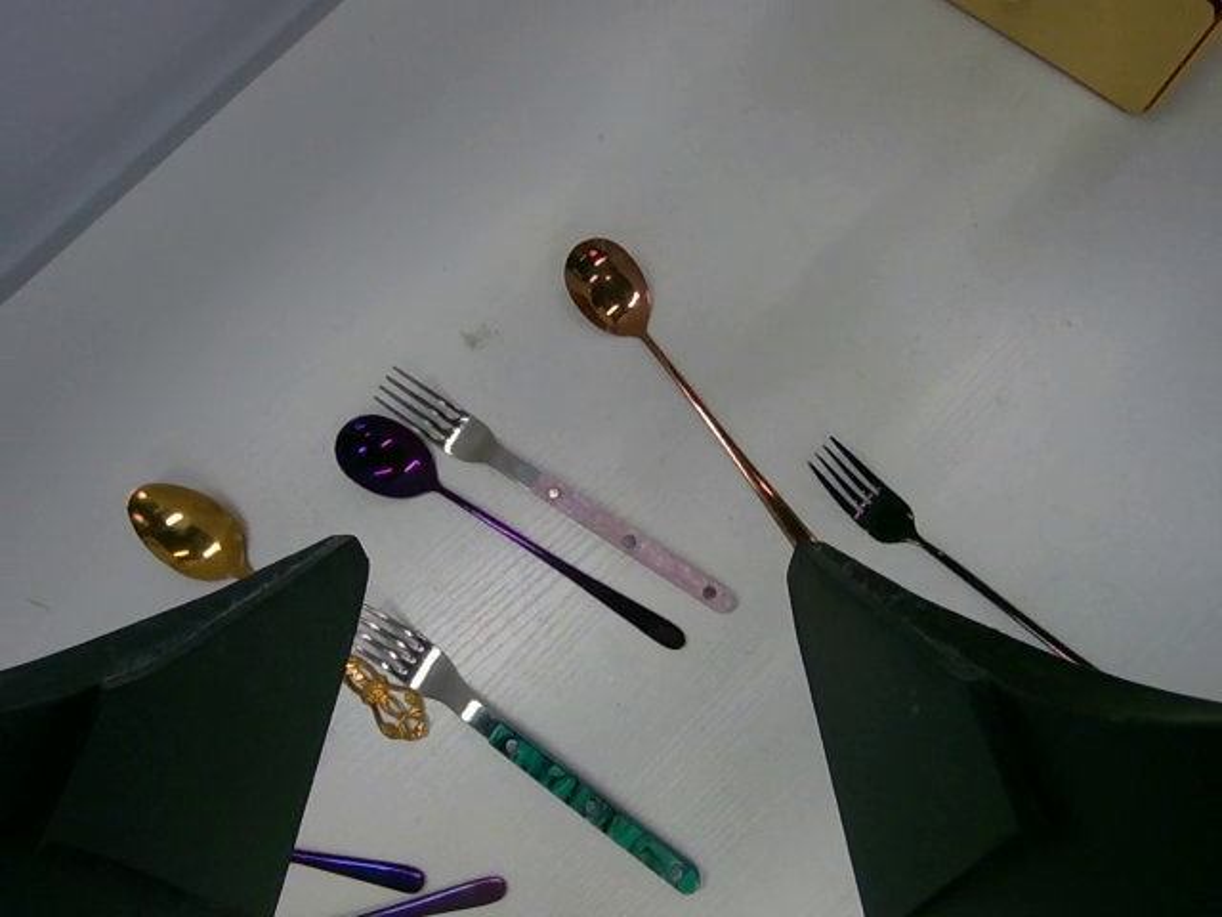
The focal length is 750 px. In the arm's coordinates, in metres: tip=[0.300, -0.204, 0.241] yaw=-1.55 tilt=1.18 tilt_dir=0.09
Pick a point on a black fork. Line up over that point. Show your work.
Black fork: pixel (869, 501)
Going straight down, the gripper lands at: (662, 636)
Offset right in the picture ≈ 0.101 m
Offset up in the picture ≈ 0.063 m
Picture right, in the arm's axes = (cos(yaw), sin(yaw)) = (cos(-1.55), sin(-1.55)) = (0.021, -1.000)
Picture up, in the arm's axes = (-sin(yaw), cos(yaw)) = (1.000, 0.021)
Move = offset right × picture right + offset up × picture up = 0.101 × (0.021, -1.000) + 0.063 × (1.000, 0.021) = (0.065, -0.100) m
New position = tip + move = (0.300, -0.204) + (0.065, -0.100) = (0.365, -0.304) m
Length of the move = √(0.065² + (-0.100)²) = 0.119 m
Already lined up (within 0.02 m)? 0.119 ≥ 0.02, so no
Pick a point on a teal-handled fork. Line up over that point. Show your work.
Teal-handled fork: pixel (573, 793)
Going straight down, the gripper lands at: (662, 636)
Offset right in the picture ≈ -0.041 m
Offset up in the picture ≈ -0.071 m
Picture right, in the arm's axes = (cos(yaw), sin(yaw)) = (cos(-1.55), sin(-1.55)) = (0.021, -1.000)
Picture up, in the arm's axes = (-sin(yaw), cos(yaw)) = (1.000, 0.021)
Move = offset right × picture right + offset up × picture up = -0.041 × (0.021, -1.000) + (-0.071) × (1.000, 0.021) = (-0.072, 0.040) m
New position = tip + move = (0.300, -0.204) + (-0.072, 0.040) = (0.228, -0.164) m
Length of the move = √((-0.072)² + 0.040²) = 0.082 m
Already lined up (within 0.02 m)? 0.082 ≥ 0.02, so no
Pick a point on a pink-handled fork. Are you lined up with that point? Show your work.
Pink-handled fork: pixel (573, 512)
Going straight down, the gripper lands at: (662, 636)
Offset right in the picture ≈ -0.044 m
Offset up in the picture ≈ 0.062 m
Picture right, in the arm's axes = (cos(yaw), sin(yaw)) = (cos(-1.55), sin(-1.55)) = (0.021, -1.000)
Picture up, in the arm's axes = (-sin(yaw), cos(yaw)) = (1.000, 0.021)
Move = offset right × picture right + offset up × picture up = -0.044 × (0.021, -1.000) + 0.062 × (1.000, 0.021) = (0.061, 0.045) m
New position = tip + move = (0.300, -0.204) + (0.061, 0.045) = (0.361, -0.159) m
Length of the move = √(0.061² + 0.045²) = 0.076 m
Lined up (within 0.02 m)? 0.076 ≥ 0.02, so no
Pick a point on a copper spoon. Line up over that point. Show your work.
Copper spoon: pixel (608, 287)
Going straight down, the gripper lands at: (662, 636)
Offset right in the picture ≈ -0.023 m
Offset up in the picture ≈ 0.175 m
Picture right, in the arm's axes = (cos(yaw), sin(yaw)) = (cos(-1.55), sin(-1.55)) = (0.021, -1.000)
Picture up, in the arm's axes = (-sin(yaw), cos(yaw)) = (1.000, 0.021)
Move = offset right × picture right + offset up × picture up = -0.023 × (0.021, -1.000) + 0.175 × (1.000, 0.021) = (0.175, 0.027) m
New position = tip + move = (0.300, -0.204) + (0.175, 0.027) = (0.475, -0.177) m
Length of the move = √(0.175² + 0.027²) = 0.177 m
Already lined up (within 0.02 m)? 0.177 ≥ 0.02, so no
